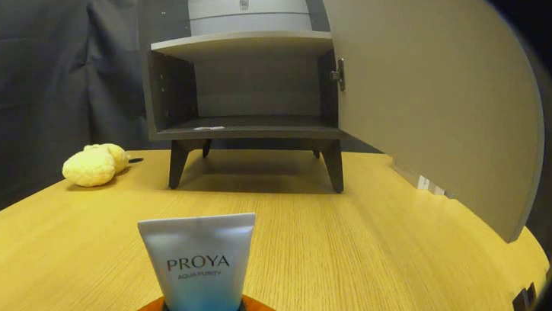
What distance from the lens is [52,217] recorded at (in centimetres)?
32.3

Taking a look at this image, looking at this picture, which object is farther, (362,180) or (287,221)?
(362,180)

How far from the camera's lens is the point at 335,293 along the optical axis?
20.4 cm

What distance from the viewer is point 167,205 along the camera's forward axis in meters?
0.417

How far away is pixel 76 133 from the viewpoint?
2.667ft

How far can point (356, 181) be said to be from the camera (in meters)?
0.561

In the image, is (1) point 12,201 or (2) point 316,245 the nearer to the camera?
(2) point 316,245

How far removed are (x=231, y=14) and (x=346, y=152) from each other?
604 mm

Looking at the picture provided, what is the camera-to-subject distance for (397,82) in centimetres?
23.1

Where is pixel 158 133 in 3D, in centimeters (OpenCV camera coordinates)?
(-21.0, -5.3, 42.0)

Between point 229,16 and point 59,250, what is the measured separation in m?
0.736

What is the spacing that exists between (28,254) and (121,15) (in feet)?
3.887

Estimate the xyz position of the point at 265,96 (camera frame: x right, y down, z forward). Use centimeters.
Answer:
(-2.1, -18.0, 65.3)

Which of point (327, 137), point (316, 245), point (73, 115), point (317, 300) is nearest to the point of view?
point (317, 300)

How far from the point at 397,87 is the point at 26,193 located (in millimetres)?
1117

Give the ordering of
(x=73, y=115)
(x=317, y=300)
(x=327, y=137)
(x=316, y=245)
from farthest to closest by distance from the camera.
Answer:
1. (x=73, y=115)
2. (x=327, y=137)
3. (x=316, y=245)
4. (x=317, y=300)

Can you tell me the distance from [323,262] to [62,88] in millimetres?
1168

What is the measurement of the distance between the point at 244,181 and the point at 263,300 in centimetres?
37.1

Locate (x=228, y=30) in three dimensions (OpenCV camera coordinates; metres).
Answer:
(-0.101, -0.404, 0.607)

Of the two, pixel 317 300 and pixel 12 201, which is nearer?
pixel 317 300

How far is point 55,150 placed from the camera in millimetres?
722

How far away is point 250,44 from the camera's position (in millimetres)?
439

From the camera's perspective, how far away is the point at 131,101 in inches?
34.22
